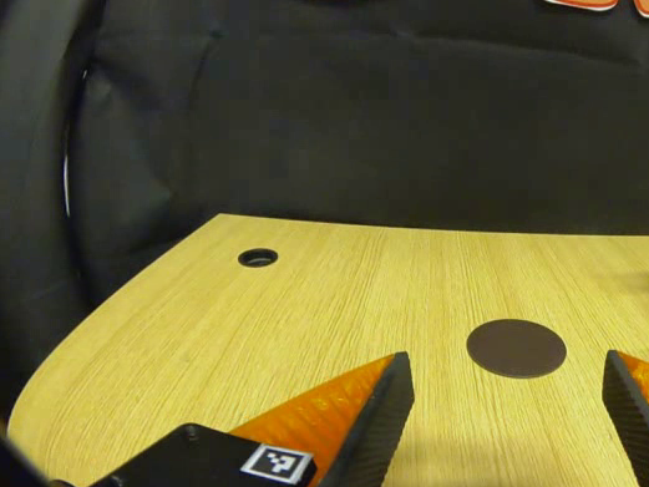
Looking through the camera, the light wood desktop located at (359, 302) is about forty-six centimetres away.
The surface at (615, 34) lies at roughly thirty-seven centimetres from the camera.
Looking at the surface at (302, 414) and the surface at (642, 268), the camera sits closer to the surface at (302, 414).
Measured point to point, the light wood desktop located at (359, 302) and the surface at (262, 373) are sixteen centimetres apart.
The distance between the lens and the surface at (262, 373) is thirty-five centimetres.
